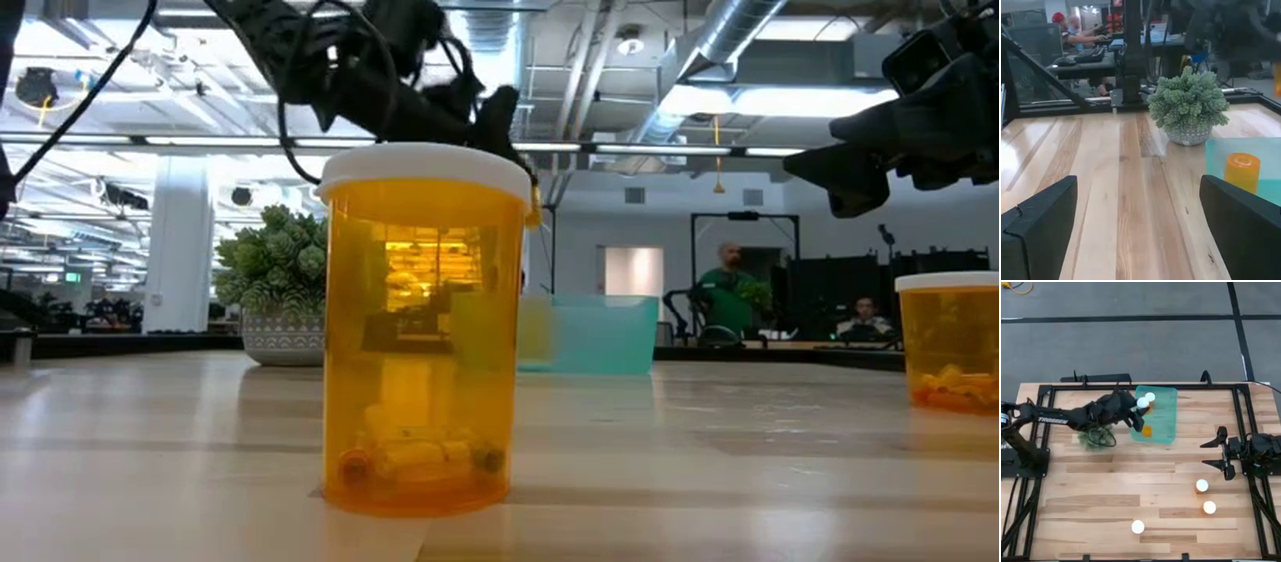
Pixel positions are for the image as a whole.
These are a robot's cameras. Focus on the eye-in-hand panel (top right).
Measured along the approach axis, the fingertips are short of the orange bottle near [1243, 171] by eighteen centimetres.
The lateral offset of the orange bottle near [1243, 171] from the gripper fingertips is fifteen centimetres right.
